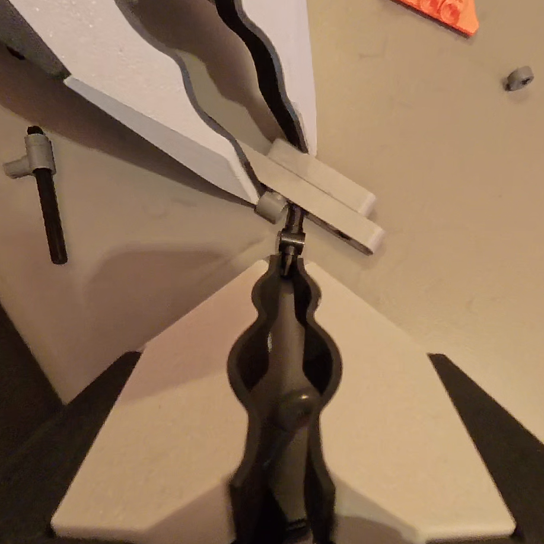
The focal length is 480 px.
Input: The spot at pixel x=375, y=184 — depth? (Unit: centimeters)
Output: I'd estimate 16.2 centimeters.
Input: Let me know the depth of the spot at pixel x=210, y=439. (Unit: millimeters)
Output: Close to 74 millimeters.
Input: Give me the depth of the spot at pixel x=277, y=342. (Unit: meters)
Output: It's roughly 0.153 meters from the lens.
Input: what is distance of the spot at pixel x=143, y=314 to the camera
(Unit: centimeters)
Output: The spot at pixel x=143, y=314 sits about 15.7 centimeters away.
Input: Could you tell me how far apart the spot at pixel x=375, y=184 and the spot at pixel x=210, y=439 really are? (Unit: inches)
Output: It's about 4.5 inches.
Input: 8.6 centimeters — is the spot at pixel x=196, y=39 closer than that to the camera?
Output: Nope.
